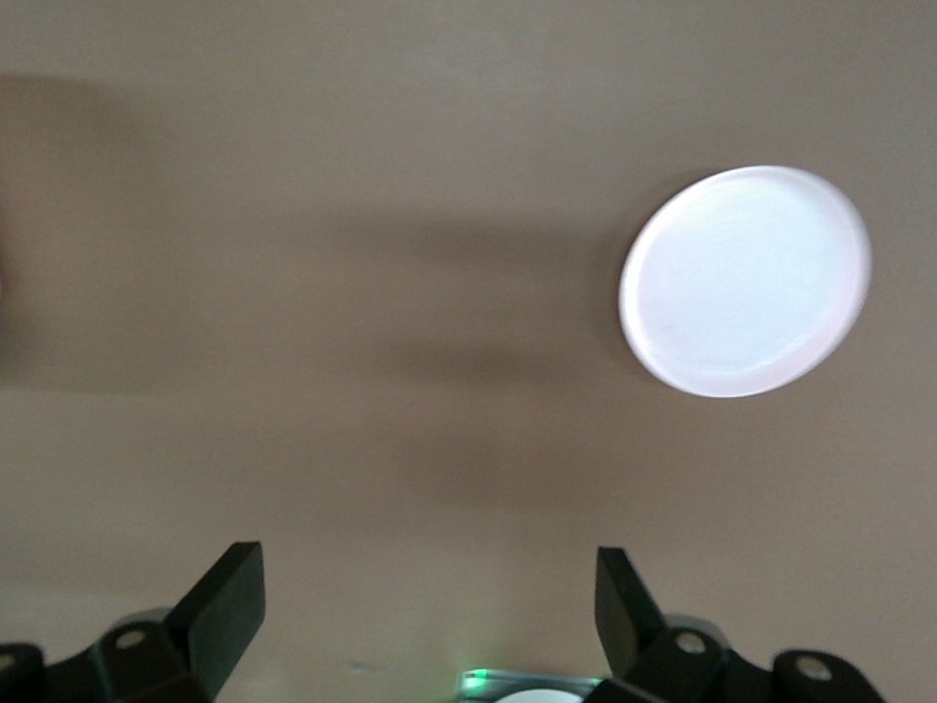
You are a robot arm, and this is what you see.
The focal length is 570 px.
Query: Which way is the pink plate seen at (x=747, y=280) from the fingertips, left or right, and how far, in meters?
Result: Right by 0.236 meters.
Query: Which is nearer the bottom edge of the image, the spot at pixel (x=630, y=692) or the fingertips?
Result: The spot at pixel (x=630, y=692).
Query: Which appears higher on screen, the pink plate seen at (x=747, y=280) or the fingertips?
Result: The pink plate seen at (x=747, y=280).
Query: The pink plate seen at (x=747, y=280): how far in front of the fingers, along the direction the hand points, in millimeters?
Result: 302 millimeters.
